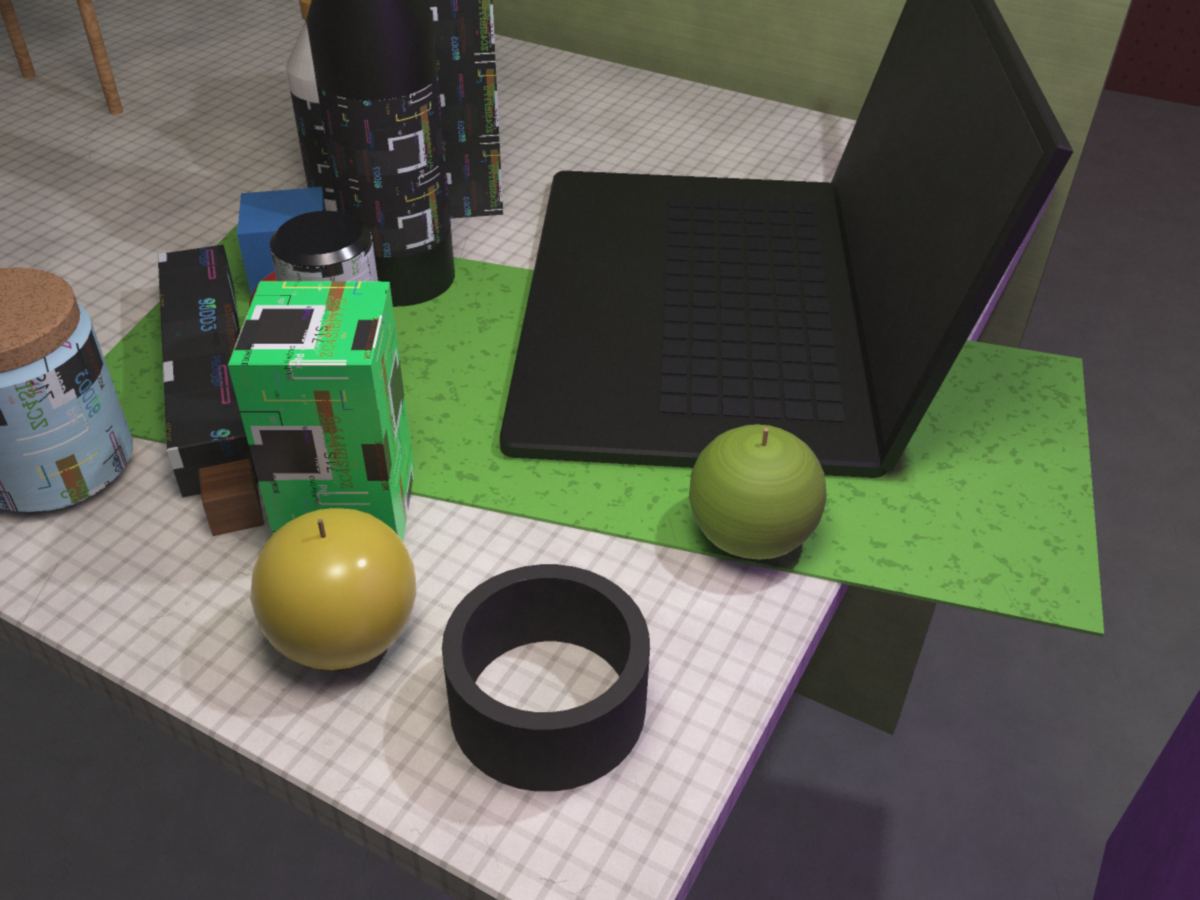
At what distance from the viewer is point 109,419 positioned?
62.1cm

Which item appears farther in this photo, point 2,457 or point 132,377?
point 132,377

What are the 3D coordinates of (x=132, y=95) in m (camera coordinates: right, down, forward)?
(-0.429, -0.325, 1.028)

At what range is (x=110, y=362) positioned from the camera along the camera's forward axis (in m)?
0.73

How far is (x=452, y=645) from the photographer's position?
1.645ft

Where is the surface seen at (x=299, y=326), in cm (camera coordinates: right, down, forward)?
(-14.3, -5.9, 53.4)

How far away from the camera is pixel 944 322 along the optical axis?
23.42 inches

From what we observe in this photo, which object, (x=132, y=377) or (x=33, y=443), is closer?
(x=33, y=443)

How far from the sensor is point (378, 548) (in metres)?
0.52

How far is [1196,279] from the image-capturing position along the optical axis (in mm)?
2391

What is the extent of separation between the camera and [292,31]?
1145 mm

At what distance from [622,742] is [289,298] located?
267 mm

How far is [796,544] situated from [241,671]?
0.935 ft

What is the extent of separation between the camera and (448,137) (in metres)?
0.83

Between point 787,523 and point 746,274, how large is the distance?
0.912ft

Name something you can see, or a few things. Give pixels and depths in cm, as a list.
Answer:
- block (230,497): 60.1 cm

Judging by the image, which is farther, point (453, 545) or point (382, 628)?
point (453, 545)

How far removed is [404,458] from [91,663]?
18.6 cm
